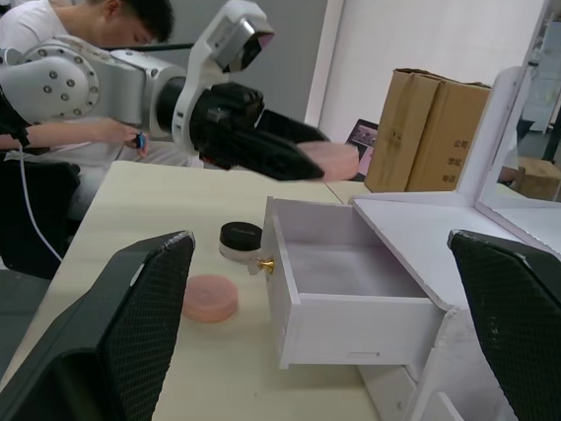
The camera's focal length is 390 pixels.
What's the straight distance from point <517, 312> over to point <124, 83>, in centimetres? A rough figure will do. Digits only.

30

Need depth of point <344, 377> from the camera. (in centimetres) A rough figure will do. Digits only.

31

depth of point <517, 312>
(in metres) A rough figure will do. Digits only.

0.07

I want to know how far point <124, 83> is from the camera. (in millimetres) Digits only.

301

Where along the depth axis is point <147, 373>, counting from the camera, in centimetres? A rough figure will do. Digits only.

7

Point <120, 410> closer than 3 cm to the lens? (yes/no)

No.

